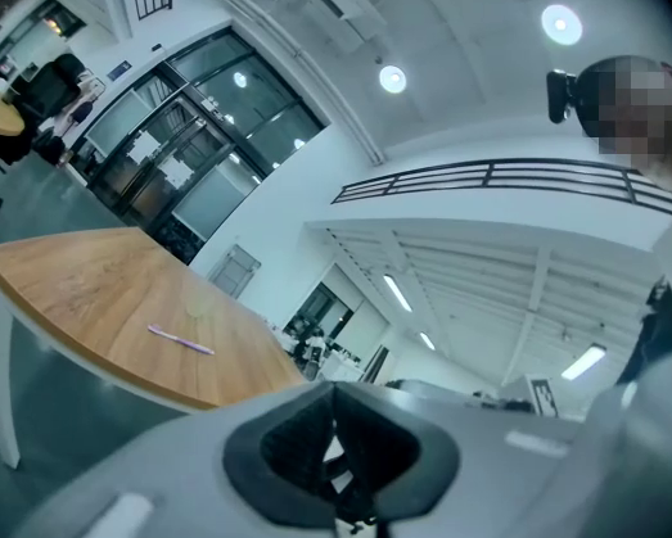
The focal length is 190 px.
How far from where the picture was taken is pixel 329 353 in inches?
163.76

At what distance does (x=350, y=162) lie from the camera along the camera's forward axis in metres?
3.75

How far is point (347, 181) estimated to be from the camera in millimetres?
3794

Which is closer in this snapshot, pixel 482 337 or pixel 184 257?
pixel 184 257

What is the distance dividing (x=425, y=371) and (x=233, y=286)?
17.769 feet

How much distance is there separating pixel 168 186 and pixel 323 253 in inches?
116.32

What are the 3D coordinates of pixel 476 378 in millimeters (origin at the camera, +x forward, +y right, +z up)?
(3997, 3716, -2757)

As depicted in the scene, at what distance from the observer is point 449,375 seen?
174.59 inches

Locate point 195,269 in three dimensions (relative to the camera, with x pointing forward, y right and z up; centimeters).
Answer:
(261.5, -219.1, 3.8)

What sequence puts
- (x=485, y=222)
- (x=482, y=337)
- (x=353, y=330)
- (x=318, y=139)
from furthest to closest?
(x=353, y=330) > (x=318, y=139) > (x=482, y=337) > (x=485, y=222)

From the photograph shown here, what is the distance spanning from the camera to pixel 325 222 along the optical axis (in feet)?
9.96

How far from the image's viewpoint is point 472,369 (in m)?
4.14

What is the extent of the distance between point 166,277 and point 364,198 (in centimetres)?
269.4

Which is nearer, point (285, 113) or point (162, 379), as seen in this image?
point (162, 379)

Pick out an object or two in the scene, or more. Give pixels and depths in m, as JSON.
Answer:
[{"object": "toothbrush", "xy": [180, 340], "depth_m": 0.341}]

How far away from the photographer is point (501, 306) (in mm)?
1980

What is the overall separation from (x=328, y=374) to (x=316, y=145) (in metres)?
4.54

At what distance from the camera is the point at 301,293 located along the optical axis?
12.165 ft
